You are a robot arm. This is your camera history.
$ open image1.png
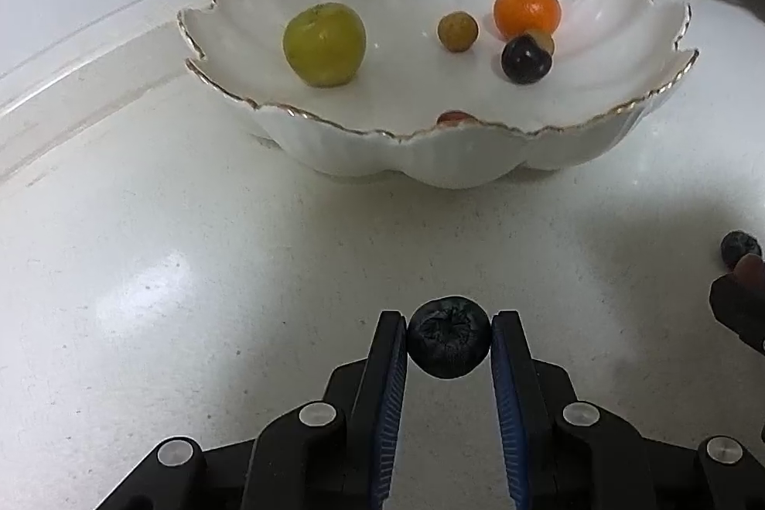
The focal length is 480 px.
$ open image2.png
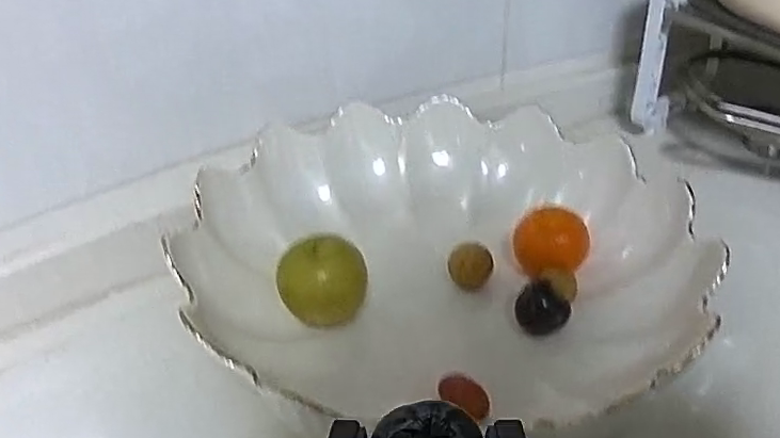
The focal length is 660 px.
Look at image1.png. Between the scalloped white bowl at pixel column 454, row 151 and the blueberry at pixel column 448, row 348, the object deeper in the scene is the scalloped white bowl.
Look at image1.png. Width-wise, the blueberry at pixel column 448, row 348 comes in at 2 cm.
